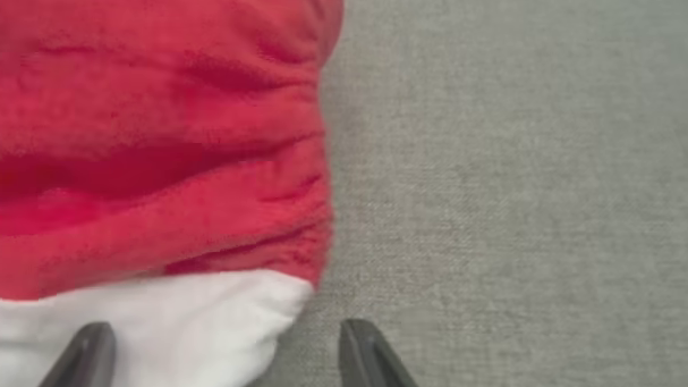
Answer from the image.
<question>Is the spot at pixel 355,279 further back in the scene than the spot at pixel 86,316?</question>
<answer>Yes.</answer>
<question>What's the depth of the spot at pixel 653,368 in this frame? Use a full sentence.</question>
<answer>The z-distance from the camera to the spot at pixel 653,368 is 107 mm.</answer>
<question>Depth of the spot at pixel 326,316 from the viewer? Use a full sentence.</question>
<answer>Looking through the camera, the spot at pixel 326,316 is about 108 mm away.</answer>
